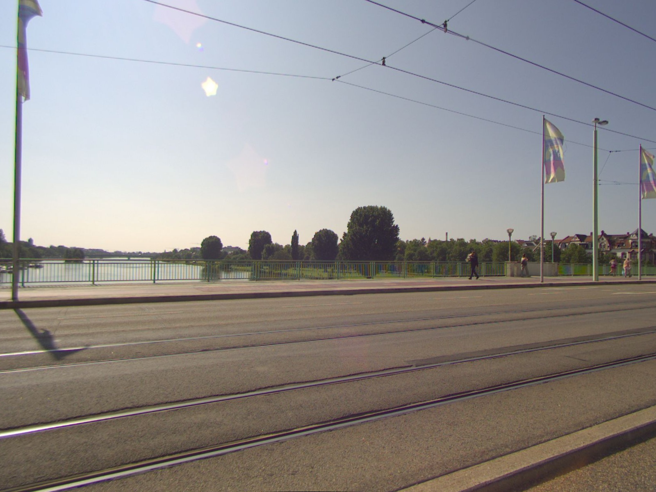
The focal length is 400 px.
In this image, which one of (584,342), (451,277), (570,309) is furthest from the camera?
(451,277)

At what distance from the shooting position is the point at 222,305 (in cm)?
1181

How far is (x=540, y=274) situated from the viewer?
29.1m

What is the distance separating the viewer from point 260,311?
1056 cm

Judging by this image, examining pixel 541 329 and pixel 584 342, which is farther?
pixel 541 329

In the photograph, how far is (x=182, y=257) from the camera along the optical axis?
1906 centimetres

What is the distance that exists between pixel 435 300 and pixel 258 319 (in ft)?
23.7

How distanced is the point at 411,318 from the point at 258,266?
1340 cm

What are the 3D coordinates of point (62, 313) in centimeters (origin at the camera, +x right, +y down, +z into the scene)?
(-665, 163, 989)

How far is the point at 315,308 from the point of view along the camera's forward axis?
11.3m

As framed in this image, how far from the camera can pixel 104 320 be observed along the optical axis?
859 centimetres

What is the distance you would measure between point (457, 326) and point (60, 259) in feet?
53.3

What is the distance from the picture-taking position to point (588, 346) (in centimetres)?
639

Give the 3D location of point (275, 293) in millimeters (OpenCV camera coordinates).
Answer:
(-2067, 1797, 15848)

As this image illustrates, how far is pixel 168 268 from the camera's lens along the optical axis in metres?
18.7

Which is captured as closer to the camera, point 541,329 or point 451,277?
point 541,329

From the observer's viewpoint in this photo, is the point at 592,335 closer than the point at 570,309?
Yes

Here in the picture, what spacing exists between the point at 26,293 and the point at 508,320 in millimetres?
14016

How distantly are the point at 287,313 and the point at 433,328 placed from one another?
12.6 ft

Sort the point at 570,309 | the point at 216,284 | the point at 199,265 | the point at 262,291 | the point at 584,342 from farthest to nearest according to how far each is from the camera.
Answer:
the point at 199,265, the point at 216,284, the point at 262,291, the point at 570,309, the point at 584,342

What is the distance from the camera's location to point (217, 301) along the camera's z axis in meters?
12.7

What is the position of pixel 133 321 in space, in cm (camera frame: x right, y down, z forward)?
(-425, 157, 864)

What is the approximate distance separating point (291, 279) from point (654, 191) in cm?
2843
